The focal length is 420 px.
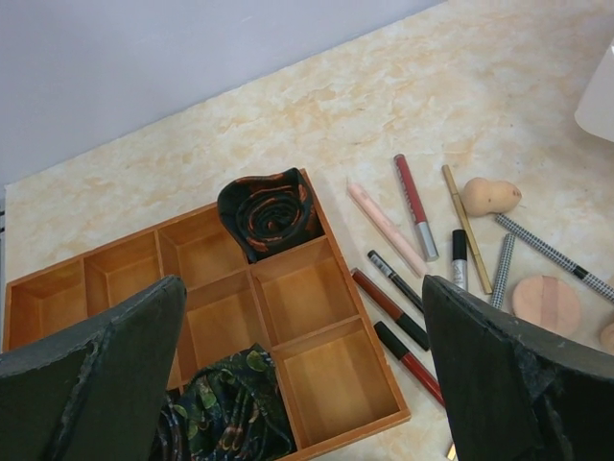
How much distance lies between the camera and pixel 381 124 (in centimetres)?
51.8

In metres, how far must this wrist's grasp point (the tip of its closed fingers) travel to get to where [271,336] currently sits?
0.247

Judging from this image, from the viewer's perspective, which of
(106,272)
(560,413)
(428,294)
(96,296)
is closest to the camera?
(560,413)

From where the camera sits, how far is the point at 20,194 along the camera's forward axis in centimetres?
56.6

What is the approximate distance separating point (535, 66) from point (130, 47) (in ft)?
1.649

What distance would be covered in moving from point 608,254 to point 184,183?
47.0 centimetres

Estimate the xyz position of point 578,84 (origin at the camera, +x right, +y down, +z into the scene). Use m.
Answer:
(0.325, -0.174, 0.497)

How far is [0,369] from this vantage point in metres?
0.067

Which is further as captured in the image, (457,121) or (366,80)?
(366,80)

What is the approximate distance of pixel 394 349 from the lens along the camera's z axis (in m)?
0.377

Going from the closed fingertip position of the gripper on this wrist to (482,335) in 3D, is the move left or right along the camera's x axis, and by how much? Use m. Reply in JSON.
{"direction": "right", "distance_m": 0.044}

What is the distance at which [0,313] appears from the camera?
527mm

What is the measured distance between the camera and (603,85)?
1.110ft

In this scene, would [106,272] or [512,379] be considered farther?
[106,272]

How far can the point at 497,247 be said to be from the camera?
41.7cm

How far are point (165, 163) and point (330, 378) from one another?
1.145 feet

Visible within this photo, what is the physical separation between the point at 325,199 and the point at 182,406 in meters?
0.262

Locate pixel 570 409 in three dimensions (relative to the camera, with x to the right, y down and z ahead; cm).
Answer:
(4.2, 2.9, 6.6)

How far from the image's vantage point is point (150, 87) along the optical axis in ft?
1.795

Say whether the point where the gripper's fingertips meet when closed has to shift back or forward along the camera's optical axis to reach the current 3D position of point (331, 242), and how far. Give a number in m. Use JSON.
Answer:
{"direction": "forward", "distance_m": 0.249}

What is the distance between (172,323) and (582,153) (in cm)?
48.2

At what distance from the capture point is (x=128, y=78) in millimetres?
526

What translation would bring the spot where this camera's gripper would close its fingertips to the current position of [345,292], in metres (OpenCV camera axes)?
(0.041, 0.042, 0.265)

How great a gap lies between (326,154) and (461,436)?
42.6cm

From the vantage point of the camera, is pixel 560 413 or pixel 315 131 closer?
pixel 560 413

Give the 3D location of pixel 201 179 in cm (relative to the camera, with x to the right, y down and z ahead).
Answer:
(-13.3, -6.5, 52.4)

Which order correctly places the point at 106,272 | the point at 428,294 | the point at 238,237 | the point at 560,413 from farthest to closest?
1. the point at 106,272
2. the point at 238,237
3. the point at 428,294
4. the point at 560,413
